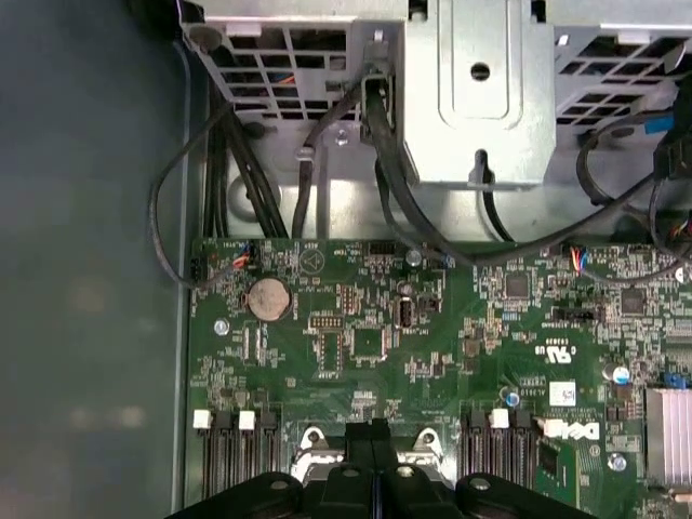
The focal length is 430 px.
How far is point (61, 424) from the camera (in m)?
0.121
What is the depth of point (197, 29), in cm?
14.3
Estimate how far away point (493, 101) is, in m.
0.134
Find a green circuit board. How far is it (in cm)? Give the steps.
Location: (366, 334)
Opposite edges: (188, 369), (655, 385)
Size in pixels = sqrt((655 - 188)**2 + (385 - 369)**2) = 467 px
Real size ~ 23.1 cm
Distance = focal length * real size / size in pixels = 430 * 23.1 / 467 = 21.3 cm
